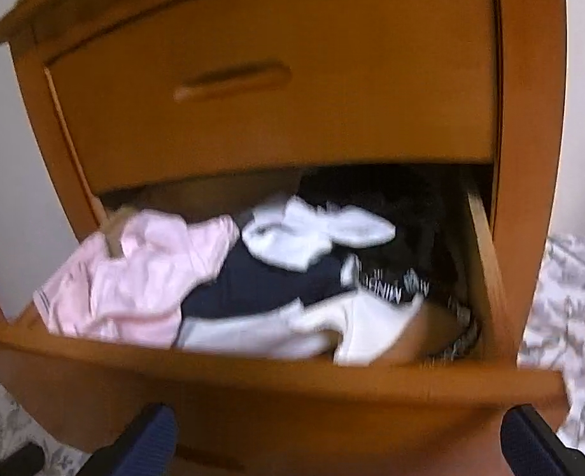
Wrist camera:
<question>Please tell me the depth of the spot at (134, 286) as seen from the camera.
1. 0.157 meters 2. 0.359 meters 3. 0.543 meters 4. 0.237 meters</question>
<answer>4.</answer>
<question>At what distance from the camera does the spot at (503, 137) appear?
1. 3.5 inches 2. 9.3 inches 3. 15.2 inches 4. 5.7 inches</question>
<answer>2.</answer>
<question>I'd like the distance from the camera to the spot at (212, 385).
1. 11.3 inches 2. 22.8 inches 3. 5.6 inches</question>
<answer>3.</answer>
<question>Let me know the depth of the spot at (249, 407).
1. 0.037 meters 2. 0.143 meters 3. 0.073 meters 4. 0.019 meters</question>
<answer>2.</answer>
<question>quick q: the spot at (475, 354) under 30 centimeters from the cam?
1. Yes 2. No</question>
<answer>1.</answer>
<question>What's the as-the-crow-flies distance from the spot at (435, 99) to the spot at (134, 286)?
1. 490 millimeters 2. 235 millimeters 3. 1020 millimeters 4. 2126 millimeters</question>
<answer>2.</answer>
